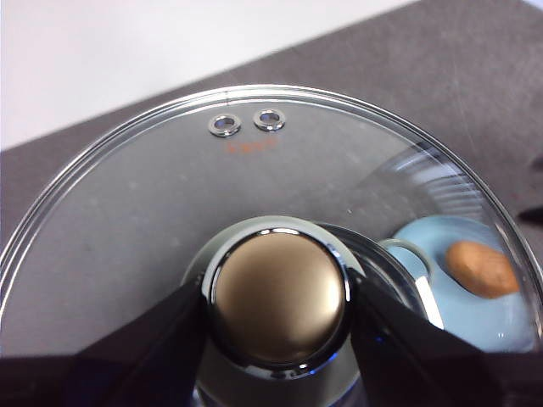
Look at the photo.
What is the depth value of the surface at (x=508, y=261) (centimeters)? 18.1 cm
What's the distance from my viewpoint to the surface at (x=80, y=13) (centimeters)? 58.4 cm
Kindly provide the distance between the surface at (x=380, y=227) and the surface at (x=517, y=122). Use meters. 0.345 m
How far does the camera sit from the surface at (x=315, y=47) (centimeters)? 83.7 cm
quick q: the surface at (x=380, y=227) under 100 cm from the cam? Yes
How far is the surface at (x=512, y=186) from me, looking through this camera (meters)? 0.601 m
